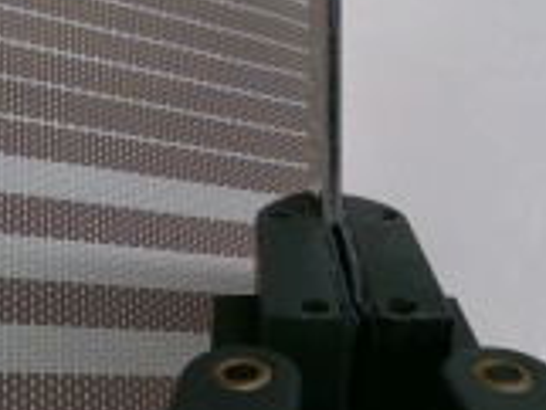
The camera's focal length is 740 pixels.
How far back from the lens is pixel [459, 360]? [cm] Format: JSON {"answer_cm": 7}
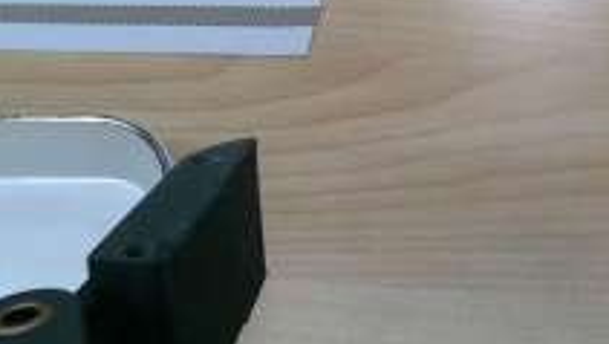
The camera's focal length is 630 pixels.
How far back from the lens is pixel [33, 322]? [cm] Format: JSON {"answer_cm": 7}
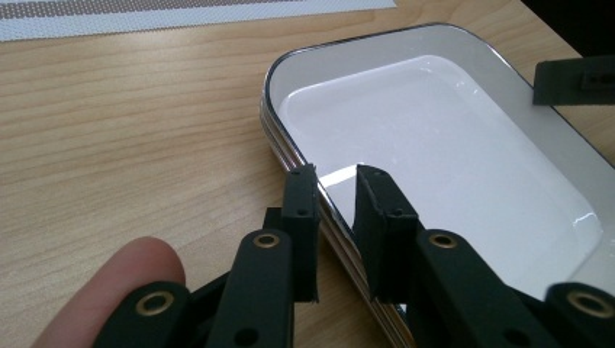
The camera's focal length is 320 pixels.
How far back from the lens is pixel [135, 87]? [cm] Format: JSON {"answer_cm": 14}
